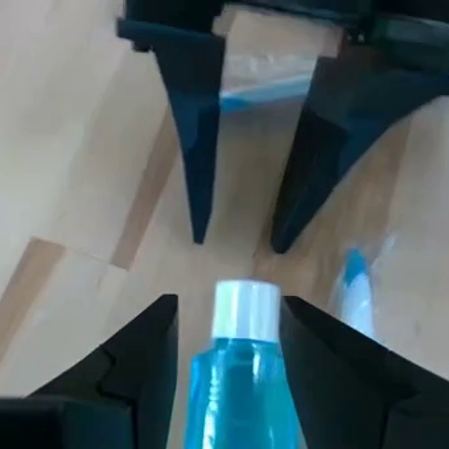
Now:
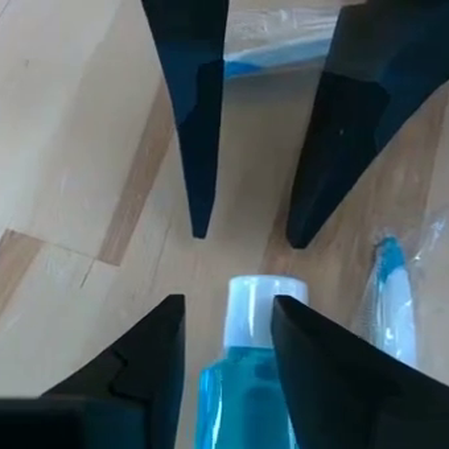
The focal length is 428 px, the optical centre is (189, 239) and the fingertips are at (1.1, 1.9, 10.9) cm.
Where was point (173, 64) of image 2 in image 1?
[180, 104]
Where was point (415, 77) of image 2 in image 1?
[369, 121]
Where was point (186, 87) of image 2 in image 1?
[190, 124]
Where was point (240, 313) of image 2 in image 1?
[225, 311]
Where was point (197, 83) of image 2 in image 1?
[198, 121]
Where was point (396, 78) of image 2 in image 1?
[355, 121]
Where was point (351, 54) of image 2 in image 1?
[323, 99]
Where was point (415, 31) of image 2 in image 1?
[370, 85]
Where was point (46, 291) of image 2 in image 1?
[67, 290]
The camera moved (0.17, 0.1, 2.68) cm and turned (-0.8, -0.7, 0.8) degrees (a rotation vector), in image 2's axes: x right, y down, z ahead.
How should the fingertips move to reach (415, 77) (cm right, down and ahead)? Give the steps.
Same point in image 1: (369, 121)
Lens distortion: small
Without the rotation = (369, 121) rotated by (0.8, 0.7, -0.8) degrees = (374, 111)
Disparity in x = 374 - 415 = -41 px
Pixels from centre = 374 - 189 = 185 px
Depth = (focal length × move right - pixels from centre × move ahead) / disparity = (428 × 0.17 - 185 × 2.68) / (-41) = (72.76 - 495.8) / (-41) = -423.04 / (-41) = 10.3 cm
Right of the camera = (x - centre x) × depth / focal length = (415 - 189) × 10.3 / 428 = 5.4 cm
Down from the camera = (y - centre y) × depth / focal length = (77 - 239) × 10.3 / 428 = -3.9 cm
From the fingertips = (right, down, depth) - fingertips = (5.4, -3.9, 10.3) - (1.1, 1.9, 10.9) = (4.3, -5.8, -0.6) cm
Would closing now pinch that exact spot? no
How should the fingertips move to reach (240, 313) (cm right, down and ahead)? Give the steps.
Same point in image 1: (225, 311)
Lens distortion: small
Without the rotation = (225, 311) rotated by (0.8, 0.7, -0.8) degrees = (231, 304)
Disparity in x = 231 - 240 = -9 px, too small to triangulate
Depth by eye ≈ 11.4 cm
Right of the camera = (x - centre x) × depth / focal length = (240 - 189) × 11.4 / 428 = 1.4 cm
Down from the camera = (y - centre y) × depth / focal length = (313 - 239) × 11.4 / 428 = 2.0 cm
From the fingertips = (right, down, depth) - fingertips = (1.4, 2.0, 11.4) - (1.1, 1.9, 10.9) = (0.3, 0.1, 0.5) cm
Would closing now pinch that exact spot? yes
